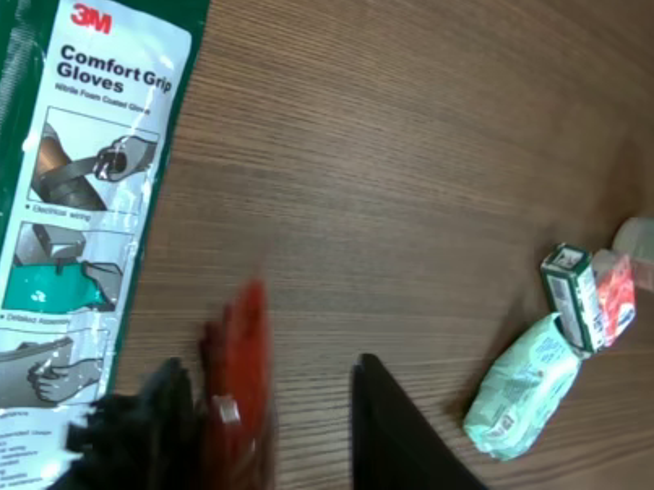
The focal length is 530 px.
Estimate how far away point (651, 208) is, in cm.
51.2
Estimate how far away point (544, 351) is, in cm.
41.6
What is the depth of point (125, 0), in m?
0.215
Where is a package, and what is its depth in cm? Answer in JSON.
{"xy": [528, 382], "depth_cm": 40.5}
